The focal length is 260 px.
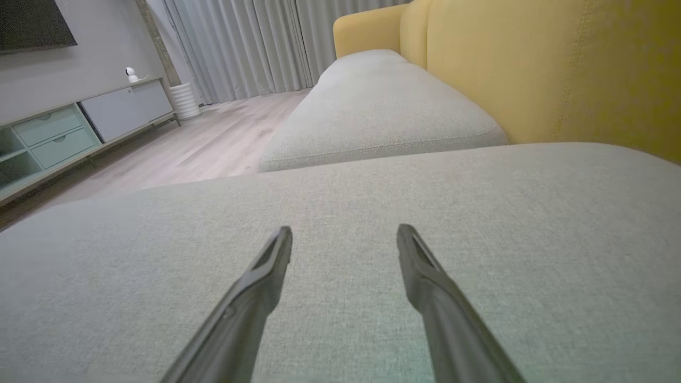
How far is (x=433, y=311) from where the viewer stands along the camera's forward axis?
7.4 cm

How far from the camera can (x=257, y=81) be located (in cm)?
341.4

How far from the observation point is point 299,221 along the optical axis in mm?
264

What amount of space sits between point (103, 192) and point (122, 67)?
1.601m

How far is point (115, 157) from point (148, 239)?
8.342 feet

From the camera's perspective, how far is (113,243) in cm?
29.4

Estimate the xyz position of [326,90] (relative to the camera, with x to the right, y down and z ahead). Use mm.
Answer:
(-53, -445, 951)

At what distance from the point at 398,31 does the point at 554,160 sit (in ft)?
8.117

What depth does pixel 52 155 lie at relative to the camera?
1581 mm

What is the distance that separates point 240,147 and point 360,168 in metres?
1.652

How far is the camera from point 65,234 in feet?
1.129

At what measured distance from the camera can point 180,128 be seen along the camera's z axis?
8.621 ft

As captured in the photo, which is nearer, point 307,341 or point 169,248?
point 307,341

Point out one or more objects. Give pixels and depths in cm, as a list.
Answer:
- low cabinet [64,138]: 165.0 cm

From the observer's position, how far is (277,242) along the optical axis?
3.78 inches

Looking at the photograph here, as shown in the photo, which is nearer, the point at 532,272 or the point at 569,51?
the point at 532,272

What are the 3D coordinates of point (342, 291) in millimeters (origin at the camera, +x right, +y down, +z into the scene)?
(1, 56, 188)

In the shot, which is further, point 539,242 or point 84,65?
point 84,65
